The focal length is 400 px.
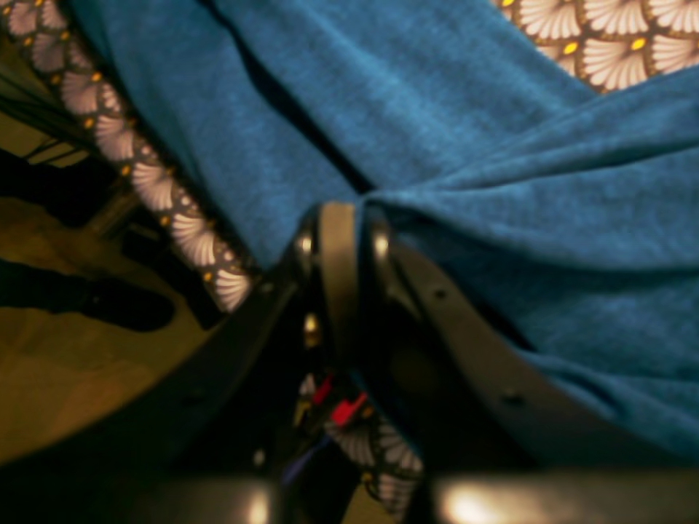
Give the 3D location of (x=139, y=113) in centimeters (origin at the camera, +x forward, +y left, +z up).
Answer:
(21.5, 11.2, 7.9)

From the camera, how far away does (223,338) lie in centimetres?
7.2

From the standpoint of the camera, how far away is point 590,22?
0.576ft

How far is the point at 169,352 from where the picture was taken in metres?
1.008

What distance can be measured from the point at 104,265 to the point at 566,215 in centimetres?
118.3

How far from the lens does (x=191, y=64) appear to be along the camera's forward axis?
0.197m

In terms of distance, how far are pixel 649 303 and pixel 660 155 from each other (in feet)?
0.170

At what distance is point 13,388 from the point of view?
1.071 m

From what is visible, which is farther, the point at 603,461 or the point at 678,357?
the point at 678,357

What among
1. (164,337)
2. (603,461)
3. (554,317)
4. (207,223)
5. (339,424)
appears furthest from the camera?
(164,337)

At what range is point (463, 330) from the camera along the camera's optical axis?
7.1 cm

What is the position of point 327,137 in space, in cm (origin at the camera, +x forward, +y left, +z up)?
(18.2, 1.0, 5.7)

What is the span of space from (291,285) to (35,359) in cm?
131.5

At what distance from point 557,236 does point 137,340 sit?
1.112 meters

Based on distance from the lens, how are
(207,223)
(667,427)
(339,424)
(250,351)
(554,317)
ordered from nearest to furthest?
(250,351) → (667,427) → (554,317) → (339,424) → (207,223)

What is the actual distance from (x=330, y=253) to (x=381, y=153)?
0.087 m

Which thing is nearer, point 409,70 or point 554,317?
point 554,317

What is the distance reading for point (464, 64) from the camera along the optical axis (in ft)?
0.582

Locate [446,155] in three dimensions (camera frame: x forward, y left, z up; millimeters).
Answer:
(167, -41, 45)

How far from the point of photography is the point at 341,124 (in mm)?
178

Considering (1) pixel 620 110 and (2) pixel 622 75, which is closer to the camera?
(1) pixel 620 110

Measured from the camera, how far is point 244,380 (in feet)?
0.208

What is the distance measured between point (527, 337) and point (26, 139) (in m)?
1.485
